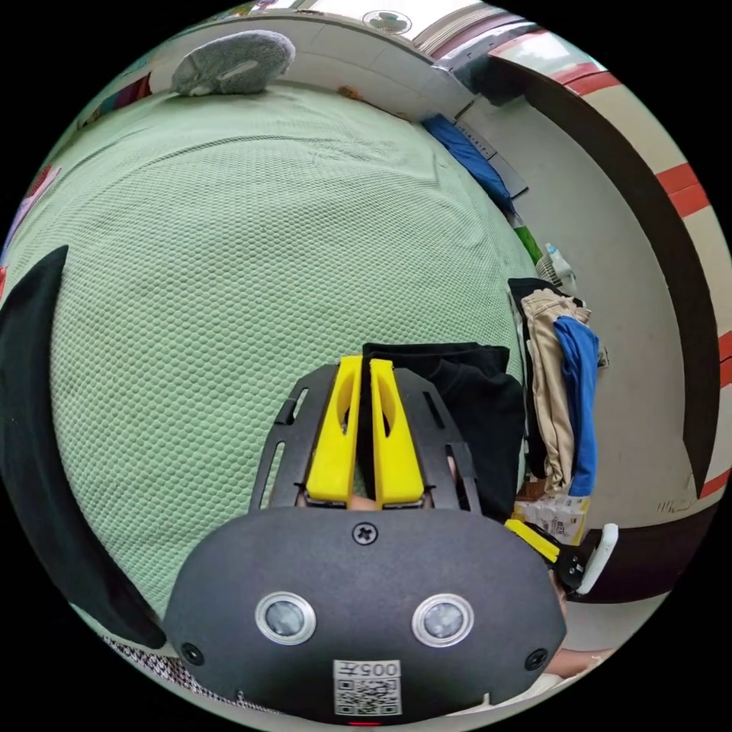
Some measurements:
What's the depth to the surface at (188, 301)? 15.0 cm
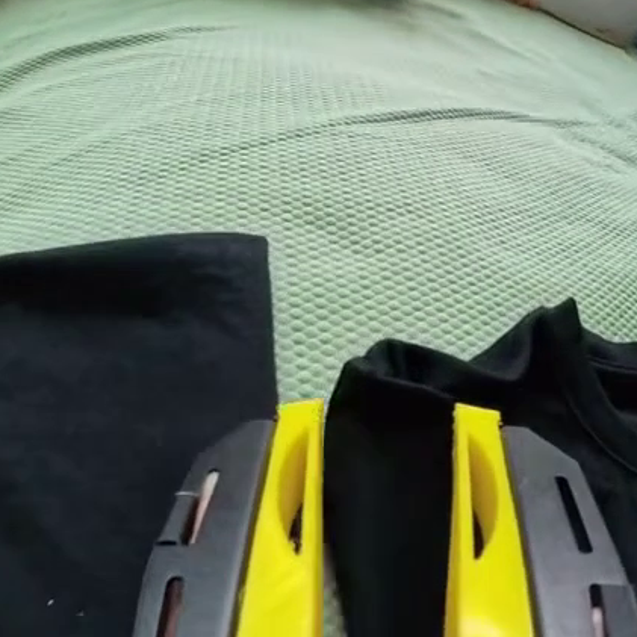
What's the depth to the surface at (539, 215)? 34.0 cm
